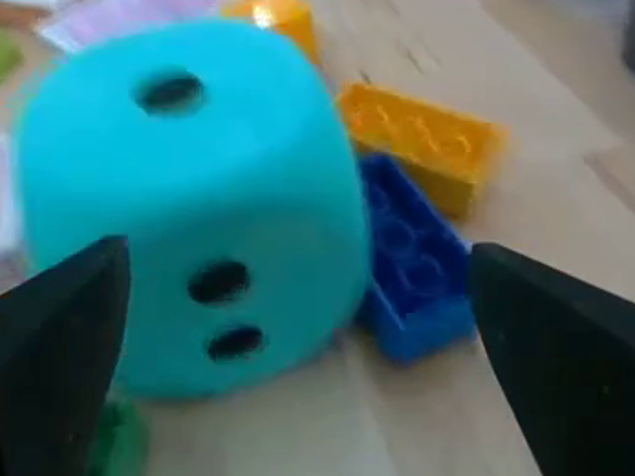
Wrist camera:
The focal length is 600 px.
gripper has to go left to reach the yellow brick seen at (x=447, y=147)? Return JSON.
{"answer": false}
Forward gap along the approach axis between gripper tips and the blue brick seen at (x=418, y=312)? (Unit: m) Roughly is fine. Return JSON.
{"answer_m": 0.05}
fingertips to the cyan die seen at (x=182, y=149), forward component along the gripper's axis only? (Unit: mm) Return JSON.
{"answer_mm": 25}
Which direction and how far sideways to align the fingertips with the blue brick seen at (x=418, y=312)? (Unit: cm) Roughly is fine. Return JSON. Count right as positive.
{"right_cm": 4}
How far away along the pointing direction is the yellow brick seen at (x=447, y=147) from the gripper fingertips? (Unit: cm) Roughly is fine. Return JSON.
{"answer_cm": 11}
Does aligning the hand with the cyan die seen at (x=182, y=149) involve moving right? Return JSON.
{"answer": false}
